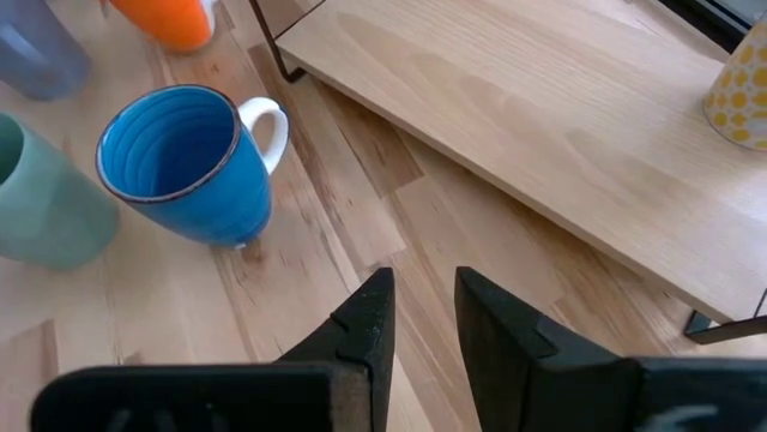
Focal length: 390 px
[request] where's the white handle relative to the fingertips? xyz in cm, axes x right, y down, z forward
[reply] (-10.1, -9.5, 16.0)
